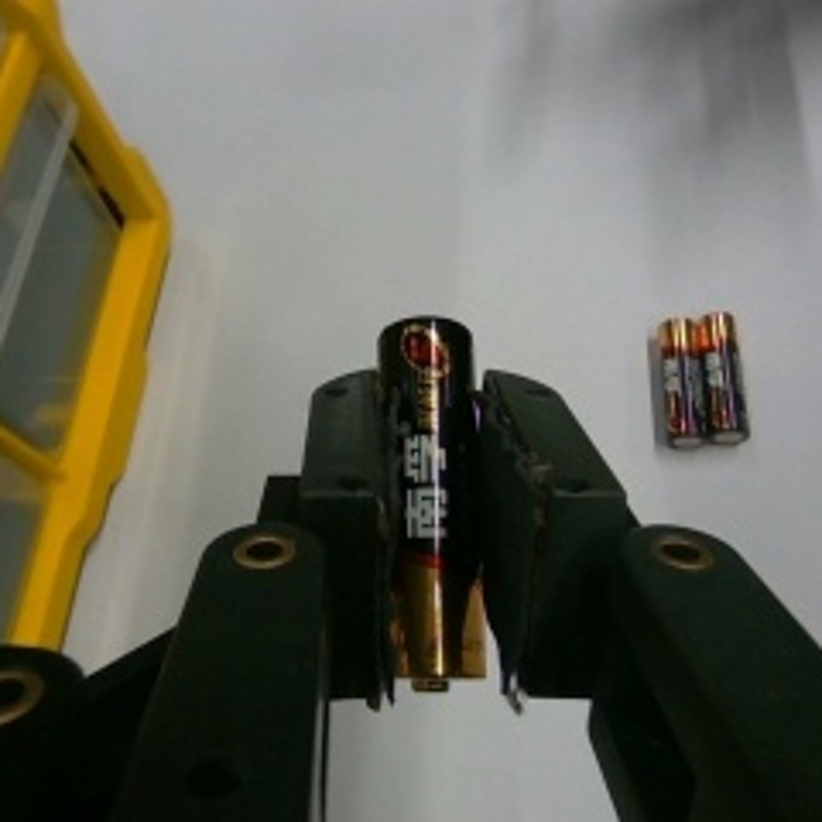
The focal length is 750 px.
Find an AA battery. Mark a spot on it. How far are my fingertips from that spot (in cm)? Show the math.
Where the fingertips would meet: pixel (422, 461), depth ≈ 11.4 cm
AA battery: pixel (426, 368), depth ≈ 10.1 cm
Forward = object depth - fingertip depth = 10.1 - 11.4 = -1.3 cm
Right of the fingertips ≈ -0.1 cm
Down from the fingertips ≈ -1.3 cm
Straight-line distance = √(forward² + right² + down²) = √((-1.3)² + (-0.1)² + (-1.3)²) = 1.8 cm
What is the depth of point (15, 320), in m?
0.25
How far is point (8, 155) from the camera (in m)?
0.23
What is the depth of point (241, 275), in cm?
33.6
